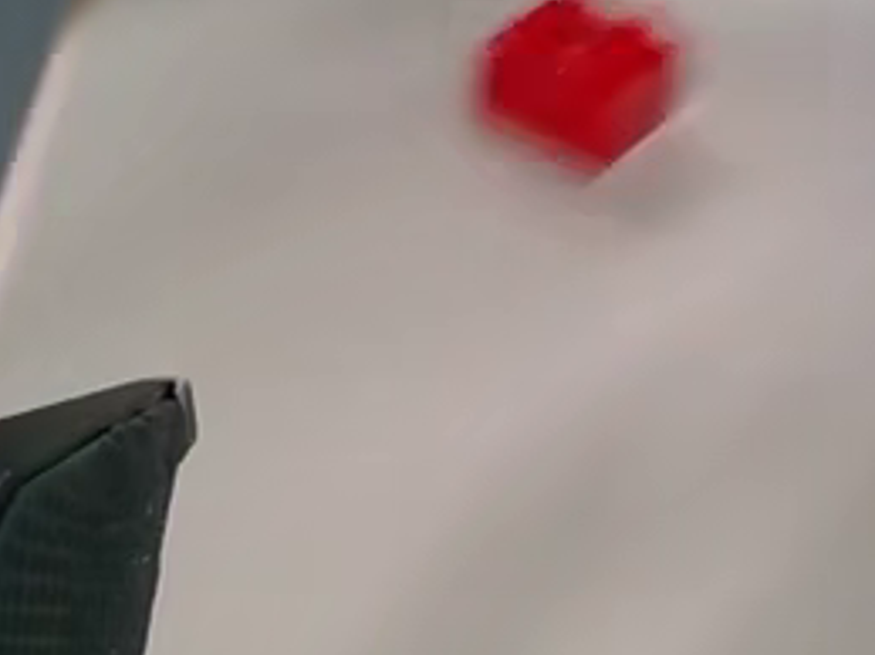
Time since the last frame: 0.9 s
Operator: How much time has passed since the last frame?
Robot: 0.9 seconds have passed since the last frame.
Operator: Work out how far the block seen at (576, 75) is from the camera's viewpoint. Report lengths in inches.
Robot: Close to 10.4 in.
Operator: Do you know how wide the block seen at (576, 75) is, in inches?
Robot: It's about 1.5 in across.
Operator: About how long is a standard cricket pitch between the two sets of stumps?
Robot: A standard cricket pitch is about 20 metres (22 yards) long between the stumps.
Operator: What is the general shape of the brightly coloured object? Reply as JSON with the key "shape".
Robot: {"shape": "block"}
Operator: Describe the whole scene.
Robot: A blurry red object sits on a plain, pale surface near the top of the view. A dark, pointed gripper finger reaches in from the lower left. The rest of the surface is mostly empty.
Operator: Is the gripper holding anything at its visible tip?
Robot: No, nothing is held at the visible tip of the gripper.
